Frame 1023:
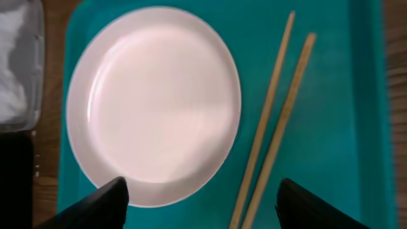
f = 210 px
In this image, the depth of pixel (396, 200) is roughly 14.9 centimetres.
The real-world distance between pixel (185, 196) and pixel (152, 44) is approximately 15.4 centimetres.
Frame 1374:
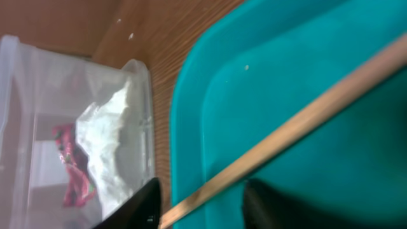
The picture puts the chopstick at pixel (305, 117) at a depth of 8.1 centimetres.
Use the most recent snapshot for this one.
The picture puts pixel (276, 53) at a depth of 9.4 centimetres.
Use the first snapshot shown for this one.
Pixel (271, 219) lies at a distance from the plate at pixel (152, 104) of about 15.2 centimetres.
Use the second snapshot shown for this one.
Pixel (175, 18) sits 17.2 centimetres from the camera.
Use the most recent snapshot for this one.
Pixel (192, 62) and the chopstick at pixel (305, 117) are 7.2 centimetres apart.
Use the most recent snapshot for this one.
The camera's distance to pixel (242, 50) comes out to 10.9 centimetres.
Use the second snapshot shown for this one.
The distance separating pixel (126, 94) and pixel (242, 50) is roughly 13.3 centimetres.
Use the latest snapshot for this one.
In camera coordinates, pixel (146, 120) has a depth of 19.5 centimetres.
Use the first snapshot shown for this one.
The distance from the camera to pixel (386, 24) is 16.0 centimetres.
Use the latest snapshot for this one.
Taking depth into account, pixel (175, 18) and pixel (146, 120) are 9.5 centimetres apart.
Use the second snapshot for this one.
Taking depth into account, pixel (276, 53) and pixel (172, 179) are 9.3 centimetres apart.
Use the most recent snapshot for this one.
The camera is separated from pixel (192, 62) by 12.6 centimetres.
